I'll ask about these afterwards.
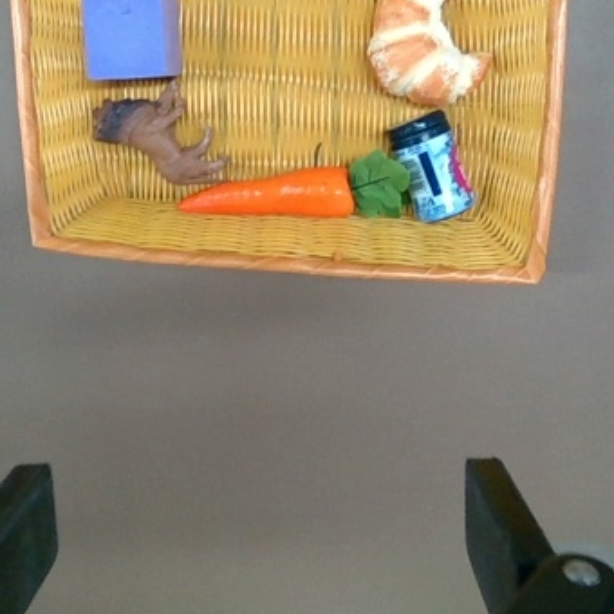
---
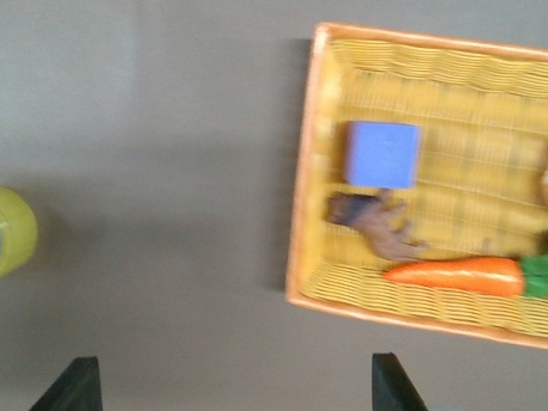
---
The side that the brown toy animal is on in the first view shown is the left.
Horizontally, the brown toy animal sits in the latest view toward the right.
